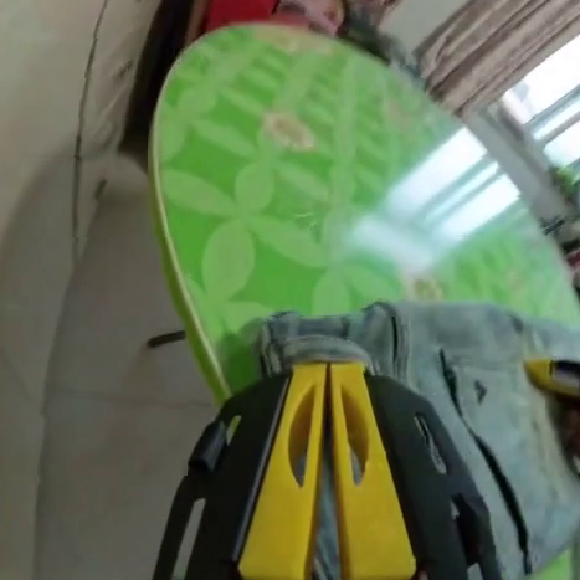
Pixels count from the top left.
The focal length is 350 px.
Could you work out the distance between the surface at (388, 77) and the surface at (253, 270)?
0.747 m.
please estimate depth for the surface at (87, 547)
0.660 m.
How distant is the surface at (63, 98) from the surface at (384, 180)?
0.537 m.
Give me the depth of the surface at (68, 216).
0.820 m.
